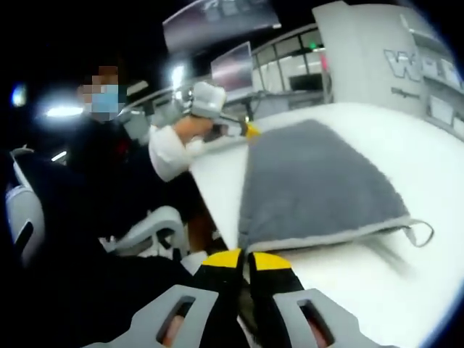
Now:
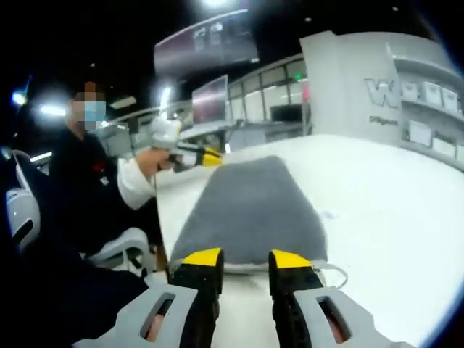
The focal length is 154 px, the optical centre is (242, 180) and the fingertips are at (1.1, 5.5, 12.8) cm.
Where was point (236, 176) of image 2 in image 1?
[282, 141]
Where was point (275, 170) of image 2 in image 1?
[320, 132]
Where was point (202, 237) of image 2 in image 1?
[268, 205]
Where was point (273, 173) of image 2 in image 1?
[320, 135]
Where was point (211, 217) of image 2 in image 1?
[273, 182]
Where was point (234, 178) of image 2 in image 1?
[280, 143]
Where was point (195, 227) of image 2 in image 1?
[257, 193]
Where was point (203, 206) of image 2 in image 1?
[258, 174]
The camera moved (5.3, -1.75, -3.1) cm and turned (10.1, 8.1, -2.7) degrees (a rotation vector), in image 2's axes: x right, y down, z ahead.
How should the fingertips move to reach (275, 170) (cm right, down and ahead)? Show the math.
In image 1: (320, 132)
Lens distortion: too large to triangulate
Depth by eye ~ 34.0 cm
Right of the camera = (x - centre x) * depth / focal length = (275 - 242) * 34.0 / 154 = 7.3 cm
Down from the camera = (y - centre y) * depth / focal length = (170 - 180) * 34.0 / 154 = -2.2 cm
Offset = (right, down, depth) - fingertips = (7.3, -2.2, 34.0) - (1.1, 5.5, 12.8) = (6.2, -7.7, 21.2) cm
Between the fingers? no
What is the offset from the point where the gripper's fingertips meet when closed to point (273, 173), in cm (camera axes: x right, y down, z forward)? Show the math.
In image 1: (320, 135)
Lens distortion: too large to triangulate
Depth by eye ~ 32.8 cm
Right of the camera ~ 6.8 cm
Down from the camera ~ -1.6 cm
Offset = (right, down, depth) - fingertips = (6.8, -1.6, 32.8) - (1.1, 5.5, 12.8) = (5.7, -7.1, 20.0) cm
Between the fingers? no
